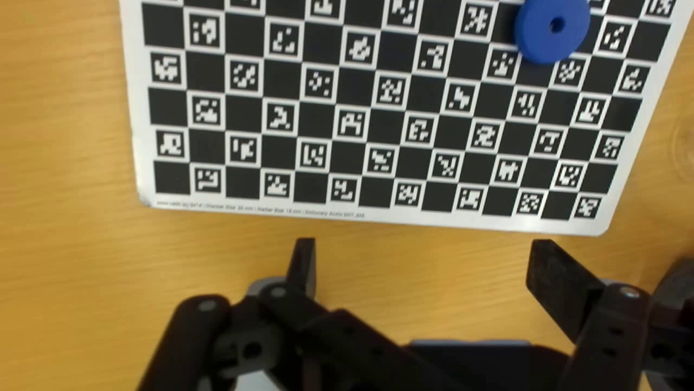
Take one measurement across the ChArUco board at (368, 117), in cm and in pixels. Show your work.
Actual size ≈ 30.0 cm
Opposite edges: (130, 117), (650, 117)
Size in the image = 650 − 130 = 520 px
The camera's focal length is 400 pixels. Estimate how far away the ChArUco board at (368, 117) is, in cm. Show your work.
Depth = focal length × actual size ÷ size in the image = 400 × 30.0 ÷ 520 = 23.1 cm
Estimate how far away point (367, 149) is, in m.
0.233
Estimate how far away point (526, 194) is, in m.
0.252
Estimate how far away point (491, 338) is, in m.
0.296
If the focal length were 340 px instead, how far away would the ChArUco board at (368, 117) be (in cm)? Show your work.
Depth = focal length × actual size ÷ size in the image = 340 × 30.0 ÷ 520 = 19.6 cm
